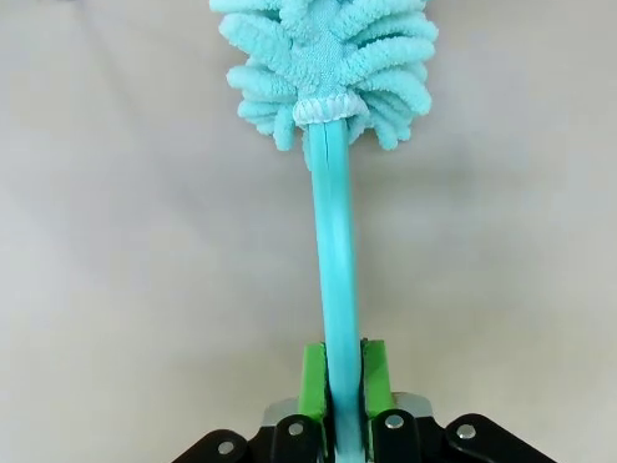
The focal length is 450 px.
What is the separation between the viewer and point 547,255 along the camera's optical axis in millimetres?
178

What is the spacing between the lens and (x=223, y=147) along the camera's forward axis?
0.198 m

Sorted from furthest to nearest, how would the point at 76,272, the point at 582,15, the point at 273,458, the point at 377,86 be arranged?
the point at 76,272 → the point at 582,15 → the point at 377,86 → the point at 273,458

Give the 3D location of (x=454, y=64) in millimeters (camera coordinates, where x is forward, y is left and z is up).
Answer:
(176, -61, 71)

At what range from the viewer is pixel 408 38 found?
0.120m

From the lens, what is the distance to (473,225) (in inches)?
7.19

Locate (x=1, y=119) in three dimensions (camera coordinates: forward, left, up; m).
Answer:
(0.220, 0.182, 0.067)

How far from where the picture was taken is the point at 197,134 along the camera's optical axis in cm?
20.0

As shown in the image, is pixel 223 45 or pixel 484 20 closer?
pixel 484 20

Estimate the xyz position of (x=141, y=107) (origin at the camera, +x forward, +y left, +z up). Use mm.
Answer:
(203, 81, 60)

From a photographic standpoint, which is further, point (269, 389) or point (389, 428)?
point (269, 389)

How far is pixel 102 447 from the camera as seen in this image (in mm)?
233

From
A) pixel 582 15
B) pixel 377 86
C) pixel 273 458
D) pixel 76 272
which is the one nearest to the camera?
pixel 273 458

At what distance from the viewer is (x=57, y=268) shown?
22.3 centimetres

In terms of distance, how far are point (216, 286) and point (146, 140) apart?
0.253 feet

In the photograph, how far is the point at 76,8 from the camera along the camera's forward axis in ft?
0.671

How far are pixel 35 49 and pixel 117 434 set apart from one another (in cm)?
22.7

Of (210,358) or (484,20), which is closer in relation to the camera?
(484,20)

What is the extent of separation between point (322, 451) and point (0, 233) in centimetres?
23.5

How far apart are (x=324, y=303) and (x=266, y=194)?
0.271 ft

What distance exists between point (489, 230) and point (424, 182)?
3.4 cm

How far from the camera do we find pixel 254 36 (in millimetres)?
118

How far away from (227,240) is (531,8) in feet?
0.569
